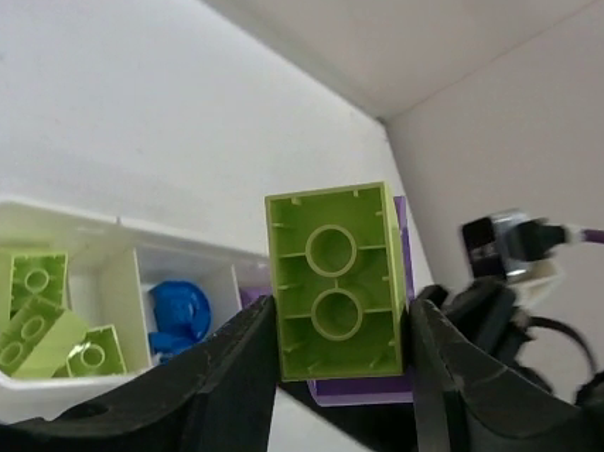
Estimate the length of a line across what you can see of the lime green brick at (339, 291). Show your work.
Physical span ≈ 4.7 cm
Edges: (329, 189), (348, 376)
Apparent span = √((348 - 329)² + (376 - 189)²) = 188 px
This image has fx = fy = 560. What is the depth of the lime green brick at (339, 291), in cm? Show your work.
Depth = focal length · physical span / apparent span = 560 · 4.7 / 188 = 14.0 cm
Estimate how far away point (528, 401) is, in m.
0.078
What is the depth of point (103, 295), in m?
0.354
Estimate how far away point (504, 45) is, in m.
0.888
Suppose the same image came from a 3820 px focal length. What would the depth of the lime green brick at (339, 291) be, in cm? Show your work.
Depth = focal length · physical span / apparent span = 3820 · 4.7 / 188 = 95.5 cm
